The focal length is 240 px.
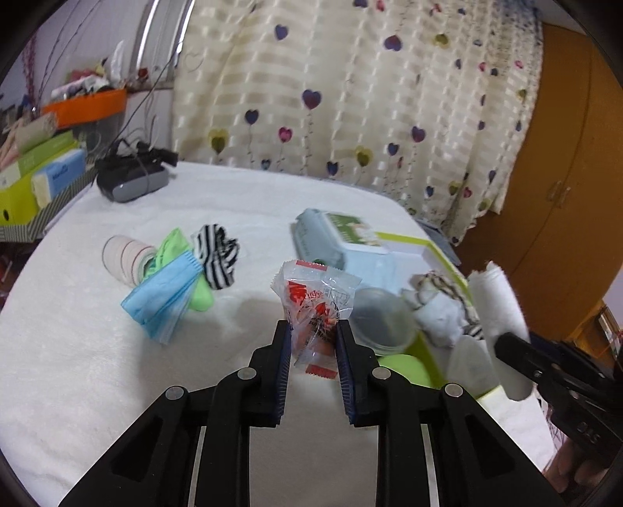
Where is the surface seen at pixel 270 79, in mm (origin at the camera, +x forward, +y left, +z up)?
(500, 111, 499)

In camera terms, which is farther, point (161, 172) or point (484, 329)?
point (161, 172)

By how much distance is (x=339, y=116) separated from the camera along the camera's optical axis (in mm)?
595

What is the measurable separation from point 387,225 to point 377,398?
0.453m

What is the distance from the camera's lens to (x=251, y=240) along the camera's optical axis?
324 mm

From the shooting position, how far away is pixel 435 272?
307 millimetres

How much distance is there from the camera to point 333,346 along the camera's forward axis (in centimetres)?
11.2

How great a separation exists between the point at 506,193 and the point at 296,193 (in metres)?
0.973

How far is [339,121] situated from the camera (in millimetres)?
605

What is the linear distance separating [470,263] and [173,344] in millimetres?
1200

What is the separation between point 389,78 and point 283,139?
1.294ft

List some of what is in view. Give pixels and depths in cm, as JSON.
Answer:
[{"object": "crinkly packet", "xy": [316, 307], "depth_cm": 11.5}]

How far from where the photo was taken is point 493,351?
117mm

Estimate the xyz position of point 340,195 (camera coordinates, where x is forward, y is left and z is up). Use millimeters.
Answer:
(532, -67, 159)

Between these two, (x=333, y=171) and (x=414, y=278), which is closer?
(x=414, y=278)

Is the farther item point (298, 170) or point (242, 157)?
point (298, 170)

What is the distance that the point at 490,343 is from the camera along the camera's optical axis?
4.67 inches

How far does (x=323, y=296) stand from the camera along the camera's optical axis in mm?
121
